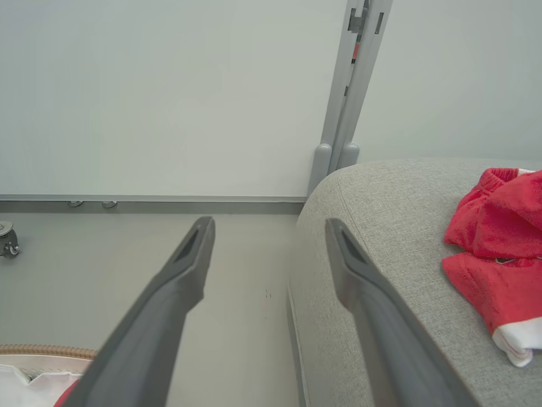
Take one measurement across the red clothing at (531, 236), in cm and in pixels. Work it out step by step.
Real size ≈ 12.8 cm
Edge pixels: (531, 170), (531, 360)
Size in pixels = 360 - 170 = 190 px
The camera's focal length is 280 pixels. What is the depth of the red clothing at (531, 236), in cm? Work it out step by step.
Depth = focal length * real size / size in pixels = 280 * 12.8 / 190 = 18.9 cm
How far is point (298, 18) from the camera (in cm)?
49.4
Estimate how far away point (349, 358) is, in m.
0.243
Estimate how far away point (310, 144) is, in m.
0.652
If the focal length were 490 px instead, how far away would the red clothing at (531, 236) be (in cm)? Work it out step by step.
Depth = focal length * real size / size in pixels = 490 * 12.8 / 190 = 33.0 cm
